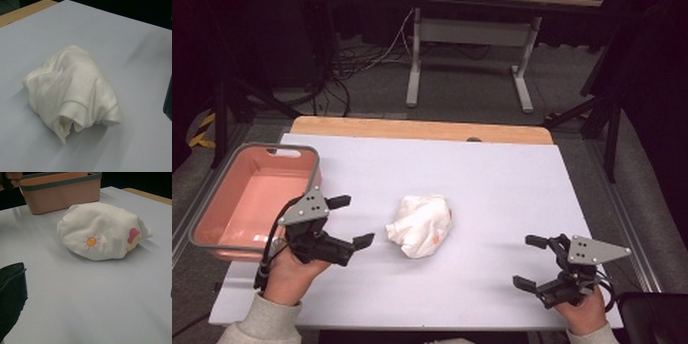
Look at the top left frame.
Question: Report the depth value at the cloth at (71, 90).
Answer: Looks like 20.1 centimeters.

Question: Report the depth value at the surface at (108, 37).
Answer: Looks like 46.8 centimeters.

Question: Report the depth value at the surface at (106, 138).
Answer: Looks like 25.6 centimeters.

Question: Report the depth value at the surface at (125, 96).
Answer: Looks like 32.2 centimeters.

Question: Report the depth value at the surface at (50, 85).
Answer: Looks like 23.0 centimeters.

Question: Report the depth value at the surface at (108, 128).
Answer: Looks like 26.9 centimeters.

